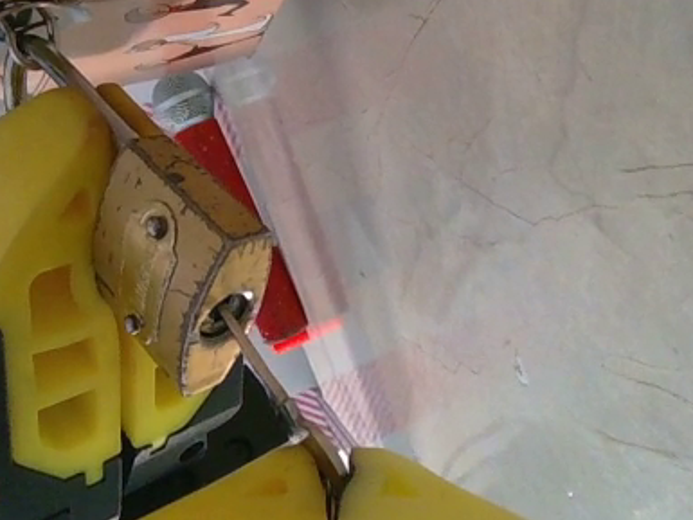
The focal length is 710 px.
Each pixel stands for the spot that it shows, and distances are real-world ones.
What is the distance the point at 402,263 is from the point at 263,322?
1.106 feet

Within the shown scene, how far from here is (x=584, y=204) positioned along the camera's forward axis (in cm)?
12.7

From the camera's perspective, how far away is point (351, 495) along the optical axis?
0.078 m

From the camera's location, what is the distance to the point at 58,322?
0.109 meters

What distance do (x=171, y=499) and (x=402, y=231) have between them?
119mm

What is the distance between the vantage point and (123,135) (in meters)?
0.105

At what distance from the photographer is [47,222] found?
4.01 inches

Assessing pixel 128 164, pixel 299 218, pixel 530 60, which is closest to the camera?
pixel 128 164

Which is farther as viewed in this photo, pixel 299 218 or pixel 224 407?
pixel 299 218

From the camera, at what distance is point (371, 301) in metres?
0.325

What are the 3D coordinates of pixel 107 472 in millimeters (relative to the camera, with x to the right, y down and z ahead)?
(-43, 38, 127)

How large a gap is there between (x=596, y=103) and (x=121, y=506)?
0.116 m

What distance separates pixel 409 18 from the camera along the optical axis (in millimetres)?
163

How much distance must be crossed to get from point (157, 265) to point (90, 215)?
0.015 m

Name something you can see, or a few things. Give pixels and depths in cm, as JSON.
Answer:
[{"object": "padlock", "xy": [179, 256], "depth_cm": 9.9}]

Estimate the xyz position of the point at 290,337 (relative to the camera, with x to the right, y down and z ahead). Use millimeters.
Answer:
(-46, 63, 586)

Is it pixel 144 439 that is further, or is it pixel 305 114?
pixel 305 114

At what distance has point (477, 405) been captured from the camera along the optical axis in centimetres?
23.6
